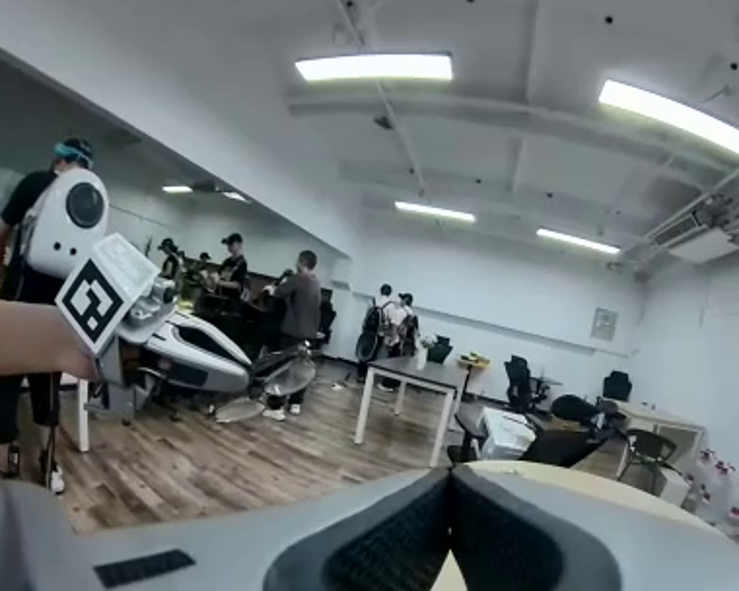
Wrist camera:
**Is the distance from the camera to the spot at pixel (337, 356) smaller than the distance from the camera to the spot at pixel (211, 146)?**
no

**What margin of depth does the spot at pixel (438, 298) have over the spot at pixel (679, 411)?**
The spot at pixel (438, 298) is 309 cm farther back.

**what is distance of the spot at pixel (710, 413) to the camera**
159 cm.

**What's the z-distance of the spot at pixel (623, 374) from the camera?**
About 371 cm from the camera.

